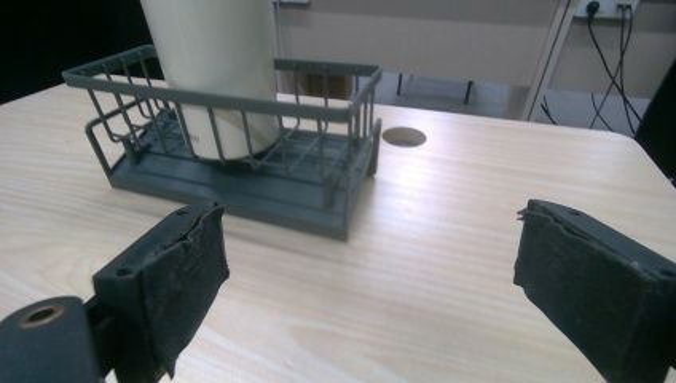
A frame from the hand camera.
Looking at this photo, is the basket at (238, 187) or the surface at (137, 267) farther from where the picture was taken?
=> The basket at (238, 187) is the more distant one.
Does the surface at (638, 310) sit beyond the 2.5 centimetres mark from the camera? Return a boolean.
=> True
Is the camera closer to the surface at (605, 276) than to the surface at (137, 166)? Return a boolean.
=> True
What is the Euclidean distance between the surface at (555, 43) and the basket at (238, 187)?
=> It's about 151.6 centimetres.
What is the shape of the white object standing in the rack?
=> Cylindrical
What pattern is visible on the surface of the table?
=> Light wood grain
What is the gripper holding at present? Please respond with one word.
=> Nothing
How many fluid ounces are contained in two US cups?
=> Two US cups contain 16 US fluid ounces.
